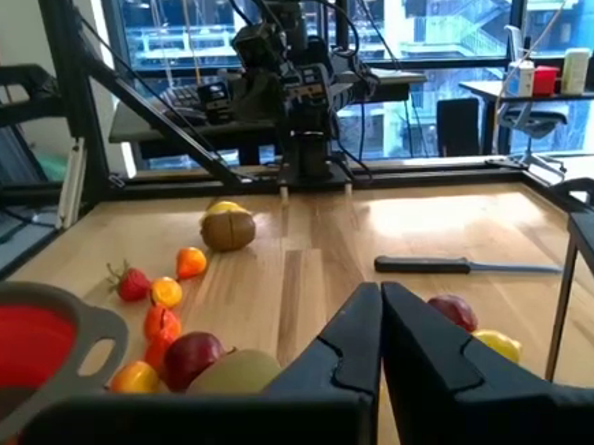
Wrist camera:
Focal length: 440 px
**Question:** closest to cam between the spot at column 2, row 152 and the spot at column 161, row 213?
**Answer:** spot at column 161, row 213

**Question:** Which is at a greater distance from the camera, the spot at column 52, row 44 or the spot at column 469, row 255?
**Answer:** spot at column 52, row 44

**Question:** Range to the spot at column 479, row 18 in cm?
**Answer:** 336.3

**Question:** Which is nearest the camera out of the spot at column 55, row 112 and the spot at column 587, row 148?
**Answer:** spot at column 55, row 112

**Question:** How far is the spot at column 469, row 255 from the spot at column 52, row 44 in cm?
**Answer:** 66.3

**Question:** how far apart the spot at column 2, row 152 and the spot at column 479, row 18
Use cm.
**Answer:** 355.7

